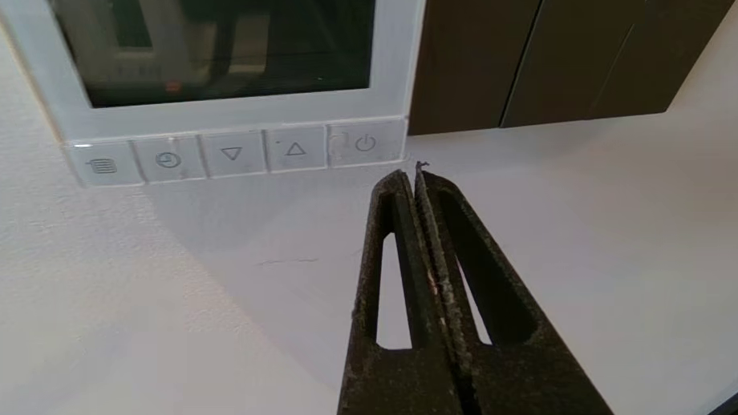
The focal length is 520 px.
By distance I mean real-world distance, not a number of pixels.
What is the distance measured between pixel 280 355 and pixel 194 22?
6.62 inches

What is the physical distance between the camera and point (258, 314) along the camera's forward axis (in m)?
0.211

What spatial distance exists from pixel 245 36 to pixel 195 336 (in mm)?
147

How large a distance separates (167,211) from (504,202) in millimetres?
118

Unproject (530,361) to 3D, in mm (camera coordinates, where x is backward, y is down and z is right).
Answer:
(-79, 23, 24)

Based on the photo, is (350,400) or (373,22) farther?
(373,22)

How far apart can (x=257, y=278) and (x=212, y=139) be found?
0.082m

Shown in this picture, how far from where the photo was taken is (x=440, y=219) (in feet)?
0.354

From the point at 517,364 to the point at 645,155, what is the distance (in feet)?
0.461

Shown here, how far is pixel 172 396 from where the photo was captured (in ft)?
0.799

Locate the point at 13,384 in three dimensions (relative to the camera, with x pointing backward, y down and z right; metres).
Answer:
(-0.210, 0.076, -0.152)

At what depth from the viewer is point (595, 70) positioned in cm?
14.3

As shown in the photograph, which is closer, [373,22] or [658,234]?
[373,22]

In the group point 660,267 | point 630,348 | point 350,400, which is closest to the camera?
point 350,400

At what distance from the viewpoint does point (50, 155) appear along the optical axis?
0.139m

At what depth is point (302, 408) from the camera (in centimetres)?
27.6

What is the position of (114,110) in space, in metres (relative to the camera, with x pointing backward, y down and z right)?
(-0.115, -0.022, -0.058)

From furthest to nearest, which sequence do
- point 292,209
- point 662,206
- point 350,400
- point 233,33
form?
point 662,206, point 292,209, point 233,33, point 350,400

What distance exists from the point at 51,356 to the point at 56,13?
16.2cm

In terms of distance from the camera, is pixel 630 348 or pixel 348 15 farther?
pixel 630 348

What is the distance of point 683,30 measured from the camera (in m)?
0.140

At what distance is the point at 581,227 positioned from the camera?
0.702ft

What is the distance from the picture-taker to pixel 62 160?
0.141m
